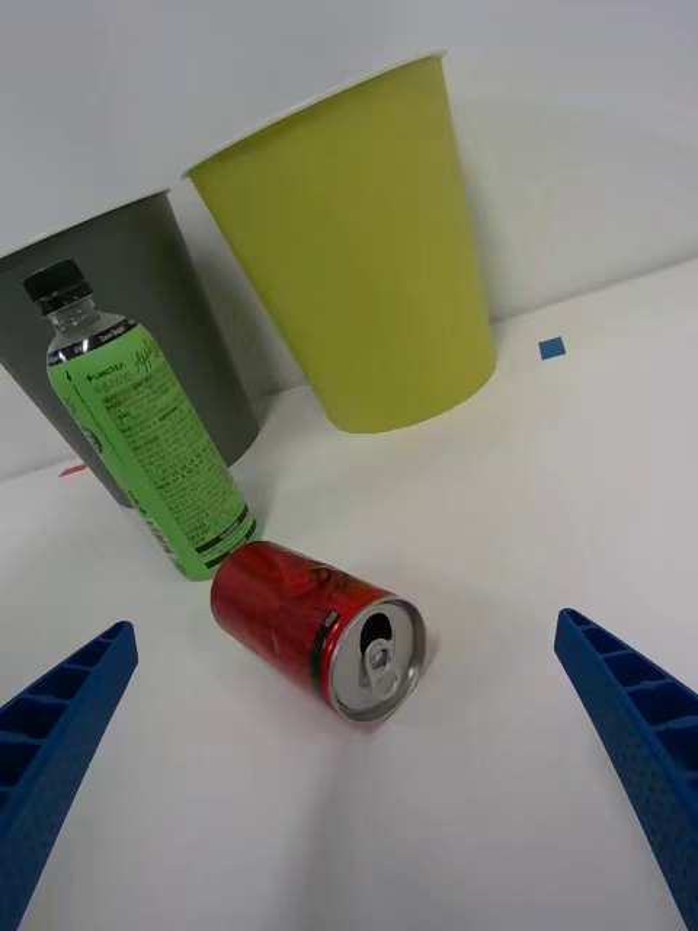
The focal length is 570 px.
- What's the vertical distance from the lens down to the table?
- approx. 20.0 cm
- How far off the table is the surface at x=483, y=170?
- approx. 13.9 cm
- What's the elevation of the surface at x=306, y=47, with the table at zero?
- approx. 28.2 cm
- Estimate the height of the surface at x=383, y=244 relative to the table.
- approx. 13.8 cm
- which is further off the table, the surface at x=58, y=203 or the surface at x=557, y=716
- the surface at x=58, y=203
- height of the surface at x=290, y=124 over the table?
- approx. 22.4 cm
